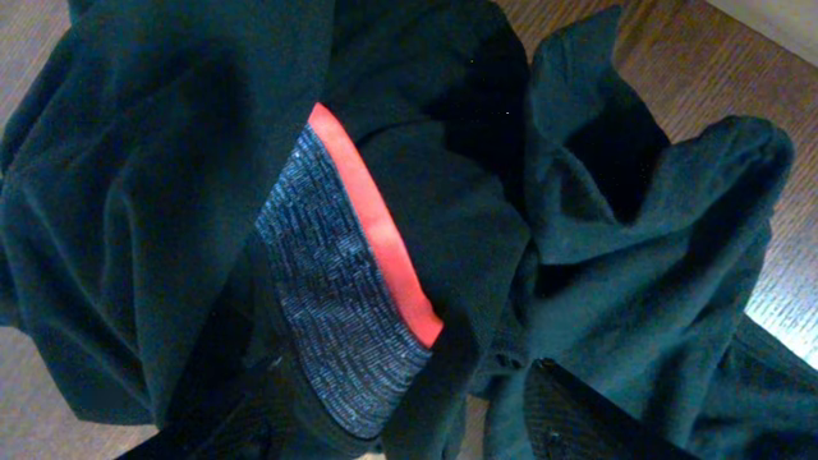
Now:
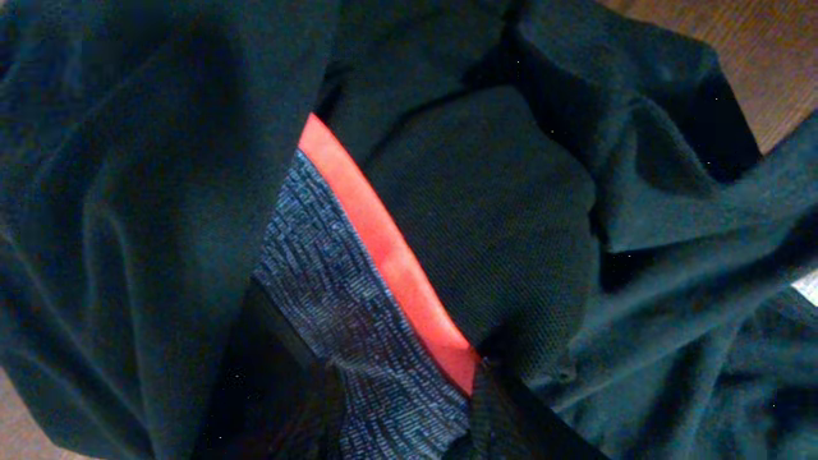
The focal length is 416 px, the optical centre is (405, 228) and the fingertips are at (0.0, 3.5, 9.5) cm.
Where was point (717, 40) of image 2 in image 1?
[695, 104]
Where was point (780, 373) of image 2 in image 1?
[758, 419]
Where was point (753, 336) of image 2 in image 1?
[732, 381]
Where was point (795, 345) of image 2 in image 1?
[772, 393]
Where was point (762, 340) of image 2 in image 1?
[741, 386]
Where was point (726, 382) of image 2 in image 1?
[706, 424]
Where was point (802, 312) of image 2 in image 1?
[780, 360]
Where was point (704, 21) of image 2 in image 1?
[684, 87]
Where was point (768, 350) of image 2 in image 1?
[747, 396]
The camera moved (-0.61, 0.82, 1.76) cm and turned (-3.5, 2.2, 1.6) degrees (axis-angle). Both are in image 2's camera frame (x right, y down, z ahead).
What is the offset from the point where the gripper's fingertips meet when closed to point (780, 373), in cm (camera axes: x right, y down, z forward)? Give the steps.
In image 1: (758, 419)
Lens distortion: small
Corrected for the turn = (758, 419) rotated by (3.5, -2.2, -1.6) degrees = (728, 375)
Parallax in x = 728 - 780 = -52 px
Pixels from centre = 728 - 405 = 323 px
Depth = (focal length · move right - pixels from centre · move ahead) / parallax = (416 · (-0.61) - 323 · 1.76) / (-52) = (-253.76 - 568.48) / (-52) = -822.24 / (-52) = 15.8 cm
Right of the camera ≈ 14.4 cm
Down from the camera ≈ 5.6 cm
From the fingertips = (right, down, depth) - fingertips = (14.4, 5.6, 15.8) - (0.0, 3.5, 9.5) = (14.4, 2.1, 6.3) cm
Would the fingertips close on that exact spot? no
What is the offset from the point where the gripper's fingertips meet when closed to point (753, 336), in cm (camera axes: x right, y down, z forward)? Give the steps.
In image 1: (732, 381)
Lens distortion: small
Corrected for the turn = (732, 381) rotated by (3.5, -2.2, -1.6) degrees = (705, 340)
Parallax in x = 705 - 753 = -48 px
Pixels from centre = 705 - 405 = 300 px
Depth = (focal length · move right - pixels from centre · move ahead) / parallax = (416 · (-0.61) - 300 · 1.76) / (-48) = (-253.76 - 528) / (-48) = -781.76 / (-48) = 16.3 cm
Right of the camera ≈ 13.8 cm
Down from the camera ≈ 4.3 cm
From the fingertips = (right, down, depth) - fingertips = (13.8, 4.3, 16.3) - (0.0, 3.5, 9.5) = (13.8, 0.8, 6.8) cm
Would the fingertips close on that exact spot? no
